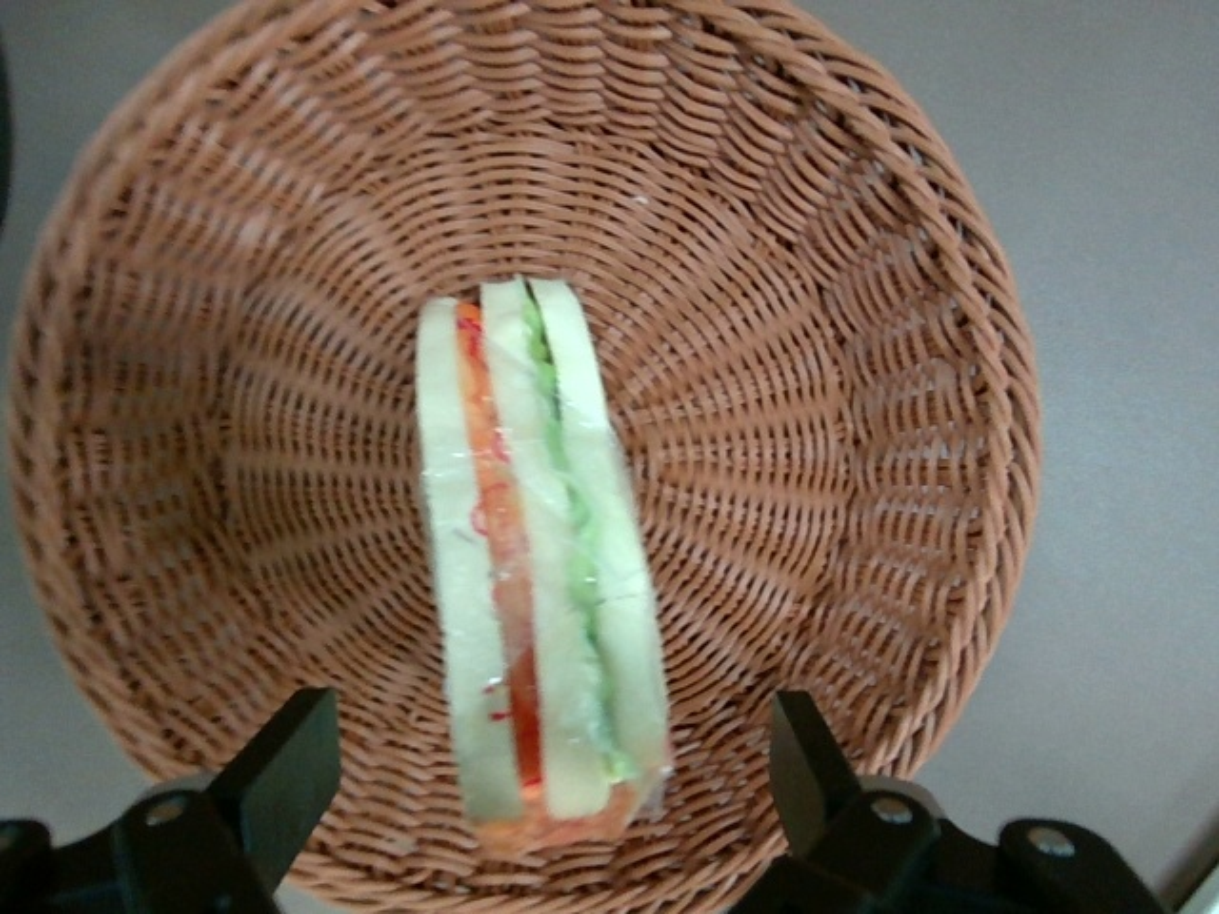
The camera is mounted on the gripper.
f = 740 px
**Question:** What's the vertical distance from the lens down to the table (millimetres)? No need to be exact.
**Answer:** 263 mm

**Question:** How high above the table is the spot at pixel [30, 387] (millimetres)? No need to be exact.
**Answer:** 53 mm

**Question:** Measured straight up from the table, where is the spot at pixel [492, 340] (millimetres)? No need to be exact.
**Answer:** 51 mm

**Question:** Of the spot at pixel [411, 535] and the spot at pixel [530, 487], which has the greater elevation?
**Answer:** the spot at pixel [530, 487]

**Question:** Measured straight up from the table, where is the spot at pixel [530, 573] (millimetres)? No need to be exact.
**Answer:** 99 mm

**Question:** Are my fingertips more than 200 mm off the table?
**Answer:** no

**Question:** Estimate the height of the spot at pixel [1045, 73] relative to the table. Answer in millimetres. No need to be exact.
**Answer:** 0 mm

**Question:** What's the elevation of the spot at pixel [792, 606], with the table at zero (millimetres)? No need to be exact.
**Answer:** 15 mm

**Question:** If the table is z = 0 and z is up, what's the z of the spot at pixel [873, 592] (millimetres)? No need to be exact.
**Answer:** 31 mm

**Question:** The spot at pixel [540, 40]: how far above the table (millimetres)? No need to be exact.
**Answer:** 36 mm

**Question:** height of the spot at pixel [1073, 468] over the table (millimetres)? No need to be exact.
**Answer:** 0 mm

